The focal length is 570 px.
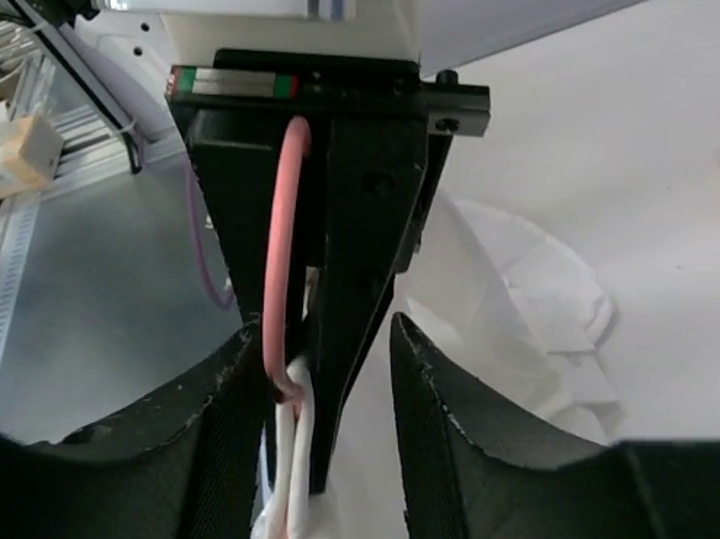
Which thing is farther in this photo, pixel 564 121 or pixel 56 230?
pixel 56 230

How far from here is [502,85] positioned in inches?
26.92

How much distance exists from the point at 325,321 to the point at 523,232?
1.483 ft

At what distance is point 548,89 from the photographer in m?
0.658

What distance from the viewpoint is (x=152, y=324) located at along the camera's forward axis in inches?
25.56

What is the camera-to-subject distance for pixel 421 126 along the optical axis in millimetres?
127

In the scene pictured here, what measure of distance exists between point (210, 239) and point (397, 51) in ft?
1.960

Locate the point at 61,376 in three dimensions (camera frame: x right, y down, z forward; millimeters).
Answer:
(-343, 123, 648)

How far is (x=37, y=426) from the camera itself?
2.036ft

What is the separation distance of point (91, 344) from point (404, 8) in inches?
25.46

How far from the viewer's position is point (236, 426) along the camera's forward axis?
101 mm

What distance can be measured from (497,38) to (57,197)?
26.55 inches

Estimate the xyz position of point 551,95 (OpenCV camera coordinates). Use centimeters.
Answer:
(22.0, -20.0, 65.3)

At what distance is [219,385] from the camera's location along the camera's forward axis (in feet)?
0.320

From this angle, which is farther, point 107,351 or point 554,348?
point 107,351

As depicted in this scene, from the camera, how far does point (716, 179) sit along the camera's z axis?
540 millimetres

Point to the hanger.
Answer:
(286, 227)

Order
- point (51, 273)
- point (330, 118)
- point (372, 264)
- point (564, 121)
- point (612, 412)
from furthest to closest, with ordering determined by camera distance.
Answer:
point (51, 273), point (564, 121), point (612, 412), point (372, 264), point (330, 118)
